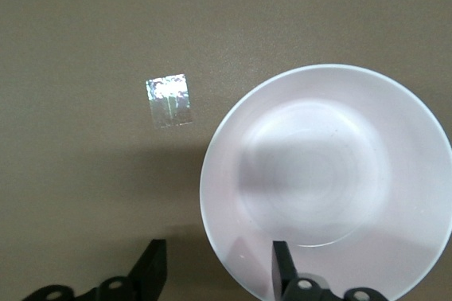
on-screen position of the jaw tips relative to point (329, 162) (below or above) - below
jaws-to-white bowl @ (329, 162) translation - right 6.5 cm, up 4.6 cm, forward 2.5 cm
